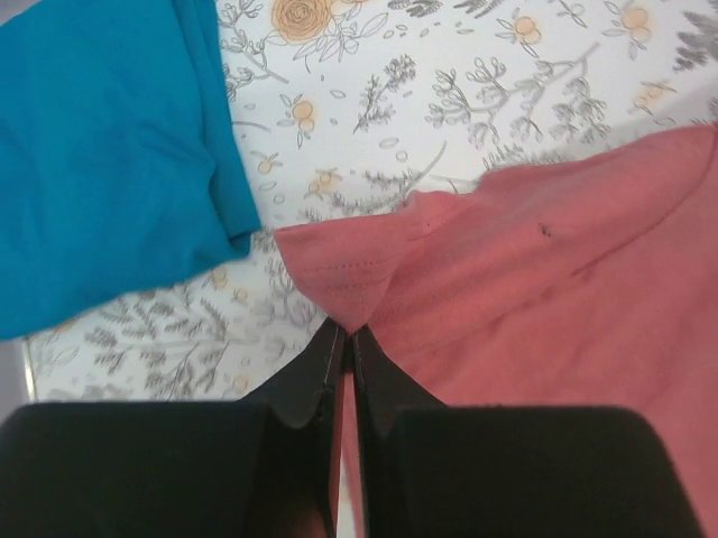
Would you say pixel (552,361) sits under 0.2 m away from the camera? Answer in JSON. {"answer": false}
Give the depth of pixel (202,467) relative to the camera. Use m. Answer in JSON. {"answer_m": 0.031}
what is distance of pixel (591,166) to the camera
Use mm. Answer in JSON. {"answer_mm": 230}
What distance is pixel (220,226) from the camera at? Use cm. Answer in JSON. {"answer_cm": 24.9}
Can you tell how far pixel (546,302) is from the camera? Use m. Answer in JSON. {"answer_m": 0.236}
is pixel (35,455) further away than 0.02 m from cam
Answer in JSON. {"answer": true}
